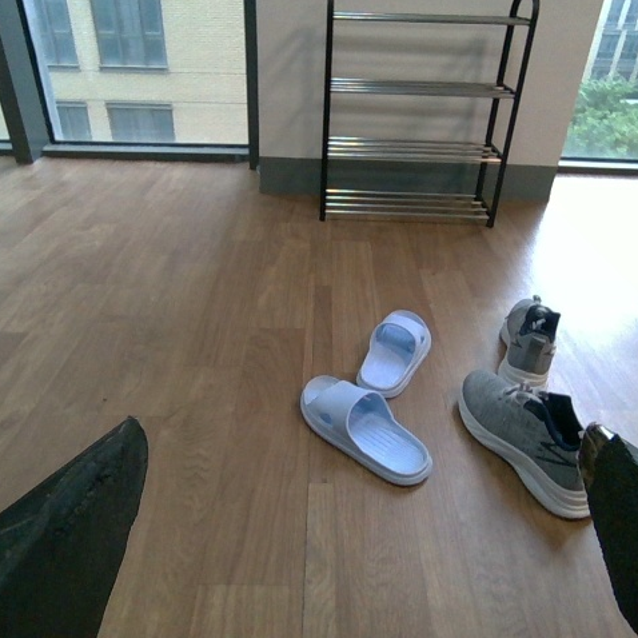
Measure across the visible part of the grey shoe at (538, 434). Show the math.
Real size ≈ 11.8 cm
Opposite edges: (510, 463), (570, 403)
Size in pixels = √((570 − 510)² + (463 − 403)²) = 85 px
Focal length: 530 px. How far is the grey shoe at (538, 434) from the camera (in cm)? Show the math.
Distance from the camera = focal length × real size ÷ size in pixels = 530 × 11.8 ÷ 85 = 73.6 cm
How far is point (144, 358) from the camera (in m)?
0.946
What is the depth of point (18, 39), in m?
1.824
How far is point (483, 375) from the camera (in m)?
0.834
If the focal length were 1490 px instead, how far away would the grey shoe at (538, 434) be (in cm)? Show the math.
Distance from the camera = focal length × real size ÷ size in pixels = 1490 × 11.8 ÷ 85 = 206.8 cm
